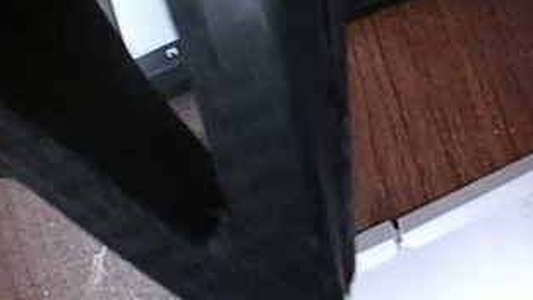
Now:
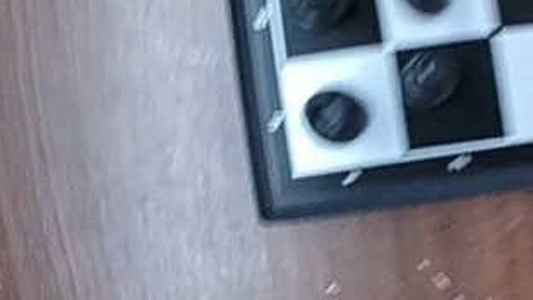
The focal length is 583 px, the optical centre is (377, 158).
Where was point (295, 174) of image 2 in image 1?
out of view
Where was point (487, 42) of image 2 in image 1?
out of view
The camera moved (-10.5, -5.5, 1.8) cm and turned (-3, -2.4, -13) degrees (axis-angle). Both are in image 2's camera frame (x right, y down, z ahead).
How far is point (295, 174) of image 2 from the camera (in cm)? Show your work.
Match in image 1: out of view, so can't triangulate
Depth by eye ≈ 17.2 cm
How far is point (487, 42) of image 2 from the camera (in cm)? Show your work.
Match in image 1: out of view, so can't triangulate
Depth by eye ≈ 16.6 cm
